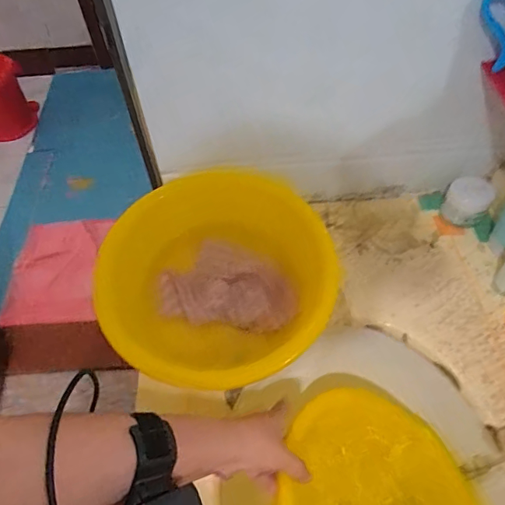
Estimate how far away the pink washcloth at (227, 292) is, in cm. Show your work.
Opposite edges: (159, 277), (296, 294)
Actual size ≈ 18.4 cm
Size in the image = √((296 - 159)² + (294 - 277)²) = 138 px
Focal length ≈ 450 px
Distance = focal length × actual size / size in the image = 450 × 18.4 / 138 = 60.0 cm
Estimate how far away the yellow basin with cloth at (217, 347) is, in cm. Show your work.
Opposite edges: (92, 283), (341, 282)
Actual size ≈ 31.8 cm
Size in the image = √((341 - 92)² + (283 - 282)²) = 249 px
Distance = focal length × actual size / size in the image = 450 × 31.8 / 249 = 57.5 cm
